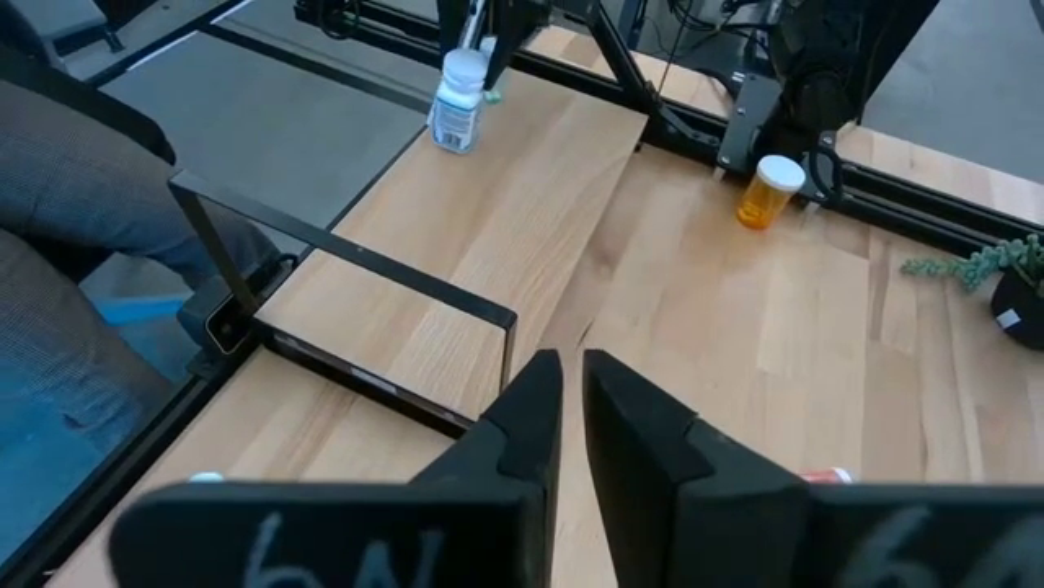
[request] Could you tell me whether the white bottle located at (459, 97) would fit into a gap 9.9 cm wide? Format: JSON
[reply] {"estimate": true}
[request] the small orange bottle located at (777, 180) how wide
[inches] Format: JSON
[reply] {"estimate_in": 1.5}
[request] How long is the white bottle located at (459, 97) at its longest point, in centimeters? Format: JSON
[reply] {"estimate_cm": 9.2}
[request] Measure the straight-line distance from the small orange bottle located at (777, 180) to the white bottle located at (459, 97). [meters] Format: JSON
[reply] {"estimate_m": 0.316}
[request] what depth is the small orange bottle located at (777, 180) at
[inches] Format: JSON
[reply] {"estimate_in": 20.3}
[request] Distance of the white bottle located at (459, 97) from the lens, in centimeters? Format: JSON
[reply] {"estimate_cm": 46.6}
